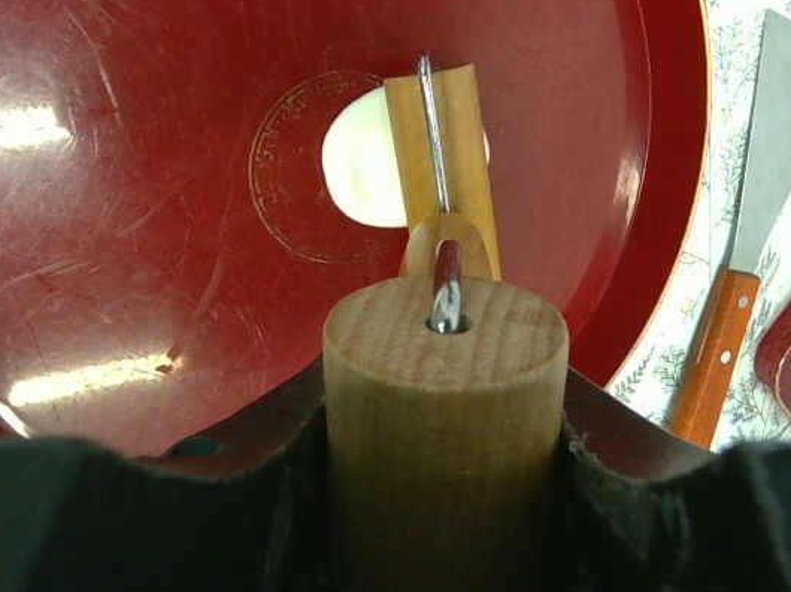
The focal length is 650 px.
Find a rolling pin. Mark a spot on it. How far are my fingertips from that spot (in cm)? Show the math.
Where the fingertips would meet: at (436, 327), depth ≈ 14.9 cm
Rolling pin: at (445, 340), depth ≈ 8.8 cm
Ahead = object depth − fingertip depth = 8.8 − 14.9 = -6.1 cm
Right of the fingertips ≈ 0.1 cm
Down from the fingertips ≈ -0.6 cm
Distance = √(ahead² + right² + down²) = √((-6.1)² + 0.1² + (-0.6)²) = 6.1 cm
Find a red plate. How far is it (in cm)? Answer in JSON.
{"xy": [115, 42], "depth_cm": 19.0}
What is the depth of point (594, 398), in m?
0.094
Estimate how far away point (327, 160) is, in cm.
22.9
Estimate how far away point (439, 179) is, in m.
0.202
